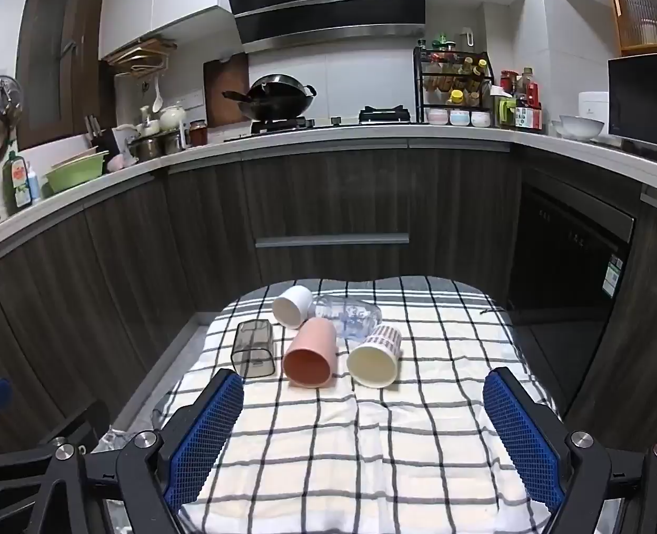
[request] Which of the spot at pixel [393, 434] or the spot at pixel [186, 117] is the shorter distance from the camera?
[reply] The spot at pixel [393, 434]
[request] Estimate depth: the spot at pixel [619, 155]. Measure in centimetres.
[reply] 39.0cm
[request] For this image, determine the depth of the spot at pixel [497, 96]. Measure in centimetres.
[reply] 111.2cm
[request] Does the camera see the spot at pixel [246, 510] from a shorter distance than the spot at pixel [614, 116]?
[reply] Yes
